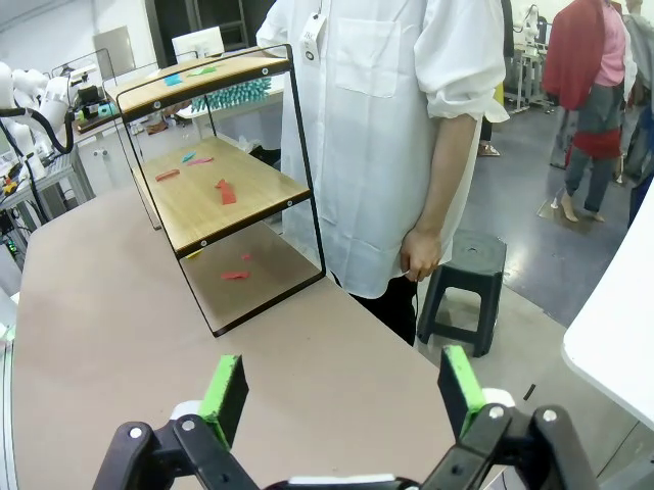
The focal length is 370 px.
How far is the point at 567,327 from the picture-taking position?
1.424m

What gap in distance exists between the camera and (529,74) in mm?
3713

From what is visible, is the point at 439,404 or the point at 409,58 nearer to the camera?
the point at 439,404

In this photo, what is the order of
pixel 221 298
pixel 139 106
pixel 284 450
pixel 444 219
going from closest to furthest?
pixel 139 106 < pixel 284 450 < pixel 221 298 < pixel 444 219

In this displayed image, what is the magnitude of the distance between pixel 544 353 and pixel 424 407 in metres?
1.268

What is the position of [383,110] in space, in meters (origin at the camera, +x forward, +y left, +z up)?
(0.587, -0.095, 0.242)

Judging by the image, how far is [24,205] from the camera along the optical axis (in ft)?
6.382

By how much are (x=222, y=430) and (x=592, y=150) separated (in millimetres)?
2408

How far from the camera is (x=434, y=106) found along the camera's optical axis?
0.538 metres

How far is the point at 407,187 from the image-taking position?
67.0 centimetres

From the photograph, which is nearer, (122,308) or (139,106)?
(139,106)

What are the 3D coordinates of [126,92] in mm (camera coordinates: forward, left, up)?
(382, 251, 202)

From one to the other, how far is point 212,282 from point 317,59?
0.449m

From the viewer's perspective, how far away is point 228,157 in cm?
64.9

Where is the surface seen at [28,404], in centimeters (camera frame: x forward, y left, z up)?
(42.3, 49.2, -24.9)

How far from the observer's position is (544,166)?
8.760 ft

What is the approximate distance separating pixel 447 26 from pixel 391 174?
28.2cm

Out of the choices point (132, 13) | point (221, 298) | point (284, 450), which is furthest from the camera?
point (132, 13)

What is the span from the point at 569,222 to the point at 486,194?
624 mm

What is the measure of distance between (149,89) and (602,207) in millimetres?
2796

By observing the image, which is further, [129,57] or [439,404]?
[129,57]

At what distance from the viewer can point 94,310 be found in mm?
594

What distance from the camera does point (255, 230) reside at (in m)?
0.744
